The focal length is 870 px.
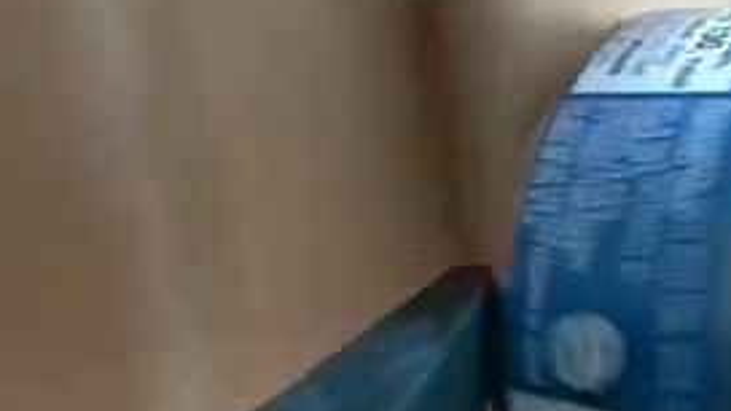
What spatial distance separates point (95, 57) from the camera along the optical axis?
13.2 centimetres

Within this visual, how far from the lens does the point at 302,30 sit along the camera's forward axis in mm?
151

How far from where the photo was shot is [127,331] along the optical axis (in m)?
0.137

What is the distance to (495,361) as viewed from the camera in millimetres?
100

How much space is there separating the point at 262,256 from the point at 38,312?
1.30 inches

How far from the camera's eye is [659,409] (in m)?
0.089

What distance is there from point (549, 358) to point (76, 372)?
0.228 ft

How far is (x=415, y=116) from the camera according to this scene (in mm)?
166

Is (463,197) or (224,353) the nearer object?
(224,353)

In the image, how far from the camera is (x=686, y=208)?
3.53 inches

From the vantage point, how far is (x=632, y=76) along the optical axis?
0.341ft

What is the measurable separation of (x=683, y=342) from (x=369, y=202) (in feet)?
0.268

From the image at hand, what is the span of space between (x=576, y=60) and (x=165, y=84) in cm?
6.1

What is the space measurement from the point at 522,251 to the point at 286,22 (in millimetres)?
67

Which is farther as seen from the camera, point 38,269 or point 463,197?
point 463,197

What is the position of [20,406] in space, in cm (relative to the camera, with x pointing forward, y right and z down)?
(13.0, -4.4, 2.6)

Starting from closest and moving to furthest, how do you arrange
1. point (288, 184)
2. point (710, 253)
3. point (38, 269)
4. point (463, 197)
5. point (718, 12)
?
1. point (710, 253)
2. point (718, 12)
3. point (38, 269)
4. point (288, 184)
5. point (463, 197)

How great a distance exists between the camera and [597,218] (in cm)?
9.6

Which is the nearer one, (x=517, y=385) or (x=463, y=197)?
(x=517, y=385)

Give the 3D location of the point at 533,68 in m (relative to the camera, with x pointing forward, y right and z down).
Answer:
(0.122, 0.024, -0.019)

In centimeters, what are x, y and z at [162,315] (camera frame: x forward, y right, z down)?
(14.0, -2.9, 1.6)

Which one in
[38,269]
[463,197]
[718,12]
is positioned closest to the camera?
[718,12]
